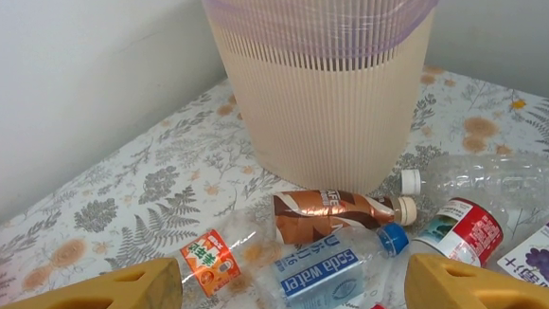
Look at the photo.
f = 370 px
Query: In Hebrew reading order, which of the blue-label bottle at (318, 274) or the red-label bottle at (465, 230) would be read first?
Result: The red-label bottle.
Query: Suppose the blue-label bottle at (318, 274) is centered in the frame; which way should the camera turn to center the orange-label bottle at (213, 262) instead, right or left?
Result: Left.
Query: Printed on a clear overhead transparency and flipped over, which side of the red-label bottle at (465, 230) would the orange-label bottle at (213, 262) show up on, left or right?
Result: Right.
